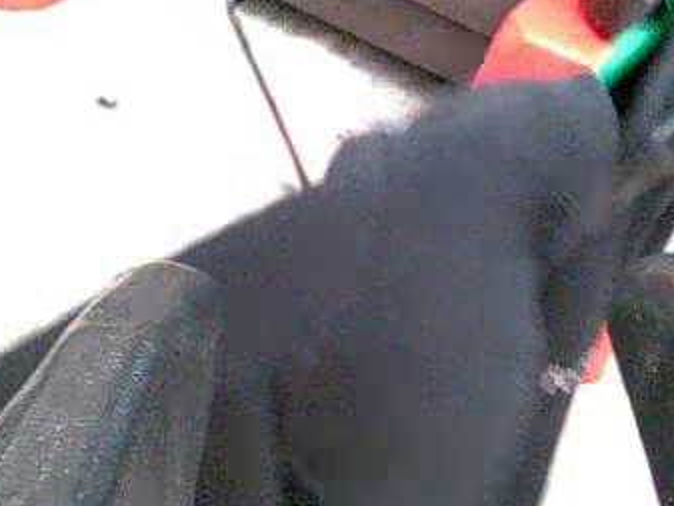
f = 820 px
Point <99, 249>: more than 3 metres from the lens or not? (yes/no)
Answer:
No
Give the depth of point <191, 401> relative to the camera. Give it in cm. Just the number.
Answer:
7.8
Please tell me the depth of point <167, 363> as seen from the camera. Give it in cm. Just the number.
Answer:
7.4
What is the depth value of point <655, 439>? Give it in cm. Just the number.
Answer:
8.8
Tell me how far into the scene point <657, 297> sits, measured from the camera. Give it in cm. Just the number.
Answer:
9.1
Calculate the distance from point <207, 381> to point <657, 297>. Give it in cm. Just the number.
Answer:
5.1
